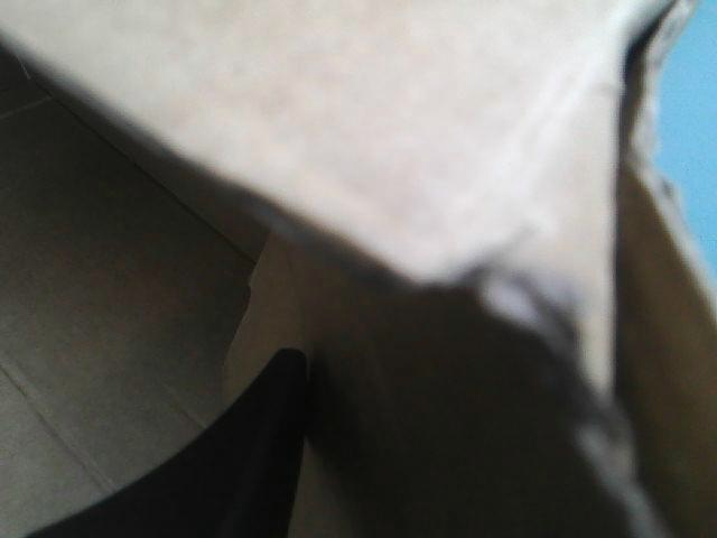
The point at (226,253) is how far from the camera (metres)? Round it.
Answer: 0.27 m.
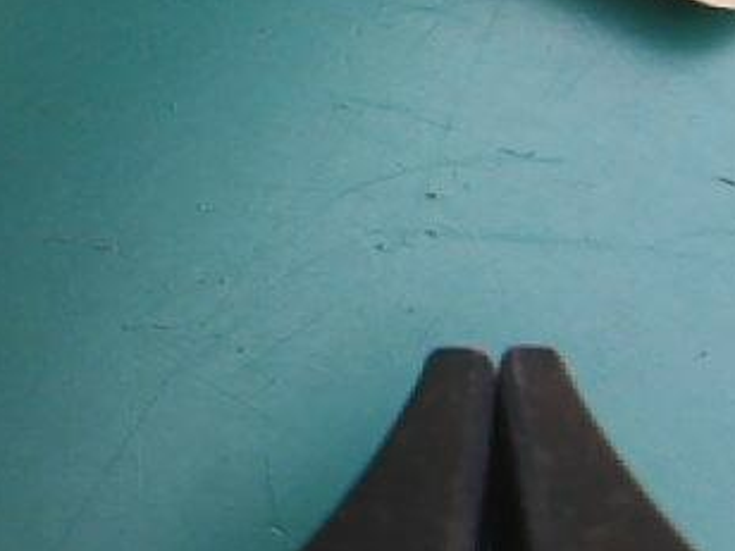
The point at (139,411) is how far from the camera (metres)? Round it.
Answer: 0.26 m.
